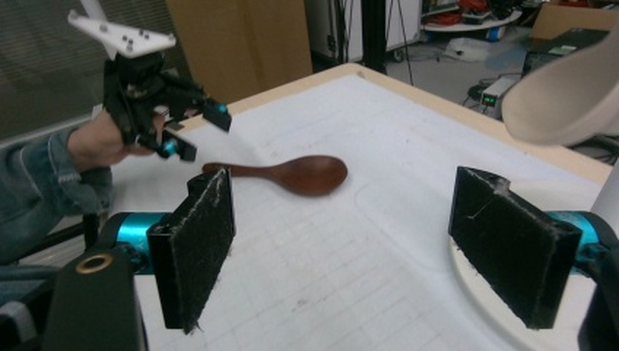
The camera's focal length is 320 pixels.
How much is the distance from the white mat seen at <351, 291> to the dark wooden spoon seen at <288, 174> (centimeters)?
18.3 cm

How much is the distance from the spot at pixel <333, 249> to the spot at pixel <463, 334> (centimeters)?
13.5 cm

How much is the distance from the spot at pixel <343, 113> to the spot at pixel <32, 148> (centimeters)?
43.0 cm

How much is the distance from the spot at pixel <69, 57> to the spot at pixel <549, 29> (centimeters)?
318.7 cm

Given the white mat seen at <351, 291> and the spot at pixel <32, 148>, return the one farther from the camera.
the spot at pixel <32, 148>

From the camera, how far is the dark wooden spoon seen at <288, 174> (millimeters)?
422 mm

